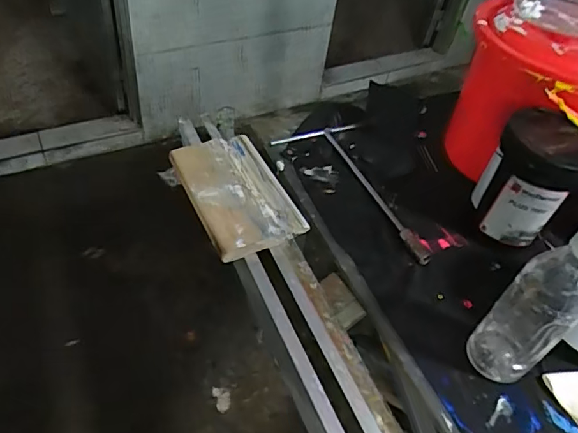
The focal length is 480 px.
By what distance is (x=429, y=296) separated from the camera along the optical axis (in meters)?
0.58

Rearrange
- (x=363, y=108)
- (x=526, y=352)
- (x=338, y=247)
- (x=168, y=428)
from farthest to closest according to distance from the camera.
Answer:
(x=168, y=428)
(x=363, y=108)
(x=338, y=247)
(x=526, y=352)

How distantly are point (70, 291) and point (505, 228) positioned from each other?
125.2cm

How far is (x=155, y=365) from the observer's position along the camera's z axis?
4.220 ft

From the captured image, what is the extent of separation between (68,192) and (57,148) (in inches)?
7.87

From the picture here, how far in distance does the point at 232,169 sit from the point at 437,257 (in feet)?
0.92

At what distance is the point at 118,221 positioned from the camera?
1523mm

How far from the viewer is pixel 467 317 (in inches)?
22.42

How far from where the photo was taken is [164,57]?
5.354ft

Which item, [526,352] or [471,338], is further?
[471,338]

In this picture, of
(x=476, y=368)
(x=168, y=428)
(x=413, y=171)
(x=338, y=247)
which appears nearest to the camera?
(x=476, y=368)

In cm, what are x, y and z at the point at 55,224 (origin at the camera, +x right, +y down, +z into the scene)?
(-78.3, 2.8, 157.2)

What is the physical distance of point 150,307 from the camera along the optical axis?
1362 millimetres

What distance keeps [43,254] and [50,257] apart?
0.092 ft

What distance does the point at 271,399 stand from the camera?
48.59 inches

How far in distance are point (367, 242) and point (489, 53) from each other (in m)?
0.27

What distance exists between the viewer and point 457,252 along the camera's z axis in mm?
633

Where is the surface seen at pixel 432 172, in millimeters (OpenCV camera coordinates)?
(203, -63, 702)

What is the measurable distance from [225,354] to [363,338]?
399 mm

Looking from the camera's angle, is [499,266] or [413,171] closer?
[499,266]

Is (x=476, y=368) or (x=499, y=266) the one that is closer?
(x=476, y=368)

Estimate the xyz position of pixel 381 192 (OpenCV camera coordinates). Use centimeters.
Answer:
(12.7, -3.3, 68.2)

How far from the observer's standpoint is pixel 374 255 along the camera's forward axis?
0.61m
